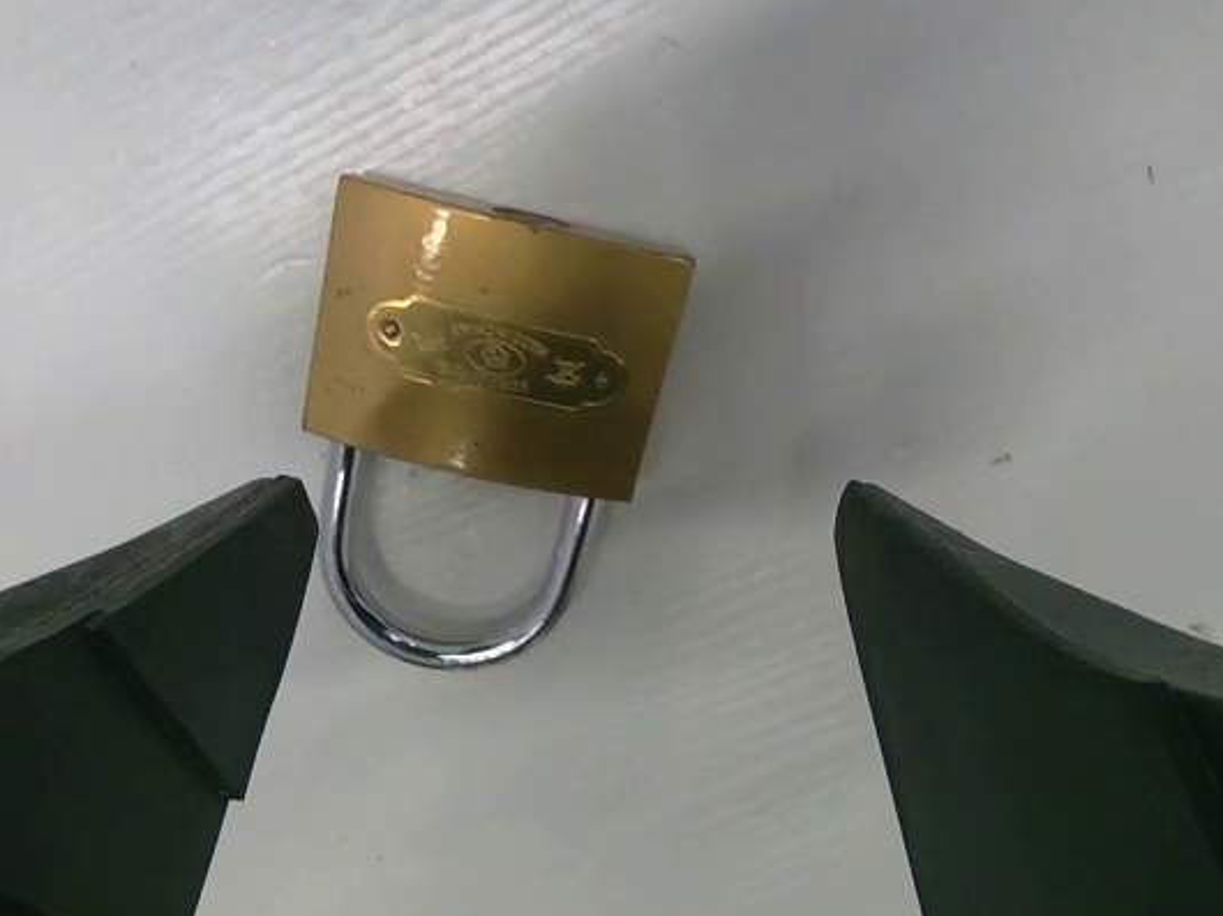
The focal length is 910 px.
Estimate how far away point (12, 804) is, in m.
0.077
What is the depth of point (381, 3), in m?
0.165
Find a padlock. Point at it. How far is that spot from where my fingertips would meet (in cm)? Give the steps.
Where the fingertips would meet: at (570, 495), depth ≈ 15.0 cm
Padlock: at (492, 340), depth ≈ 16.7 cm
Forward = object depth - fingertip depth = 16.7 - 15.0 = 1.7 cm
Right of the fingertips ≈ -1.5 cm
Down from the fingertips ≈ -2.7 cm
Distance = √(forward² + right² + down²) = √(1.7² + (-1.5)² + (-2.7)²) = 3.5 cm
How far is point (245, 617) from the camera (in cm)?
12.5
